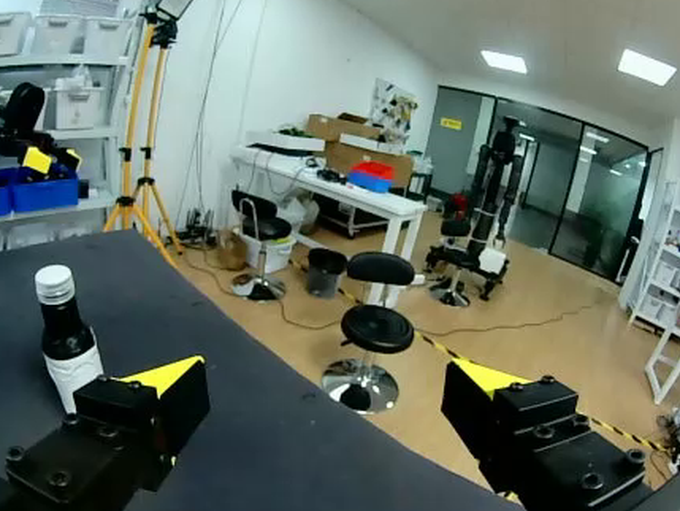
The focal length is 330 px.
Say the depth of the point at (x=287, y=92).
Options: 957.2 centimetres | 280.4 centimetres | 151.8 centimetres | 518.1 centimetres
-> 280.4 centimetres
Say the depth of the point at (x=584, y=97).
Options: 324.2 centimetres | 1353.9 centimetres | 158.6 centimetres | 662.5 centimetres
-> 324.2 centimetres
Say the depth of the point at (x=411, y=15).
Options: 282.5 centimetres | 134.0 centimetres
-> 282.5 centimetres
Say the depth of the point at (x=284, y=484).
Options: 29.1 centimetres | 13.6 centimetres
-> 29.1 centimetres
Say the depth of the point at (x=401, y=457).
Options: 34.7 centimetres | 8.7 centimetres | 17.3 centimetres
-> 34.7 centimetres
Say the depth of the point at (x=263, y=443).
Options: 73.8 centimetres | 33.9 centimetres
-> 33.9 centimetres
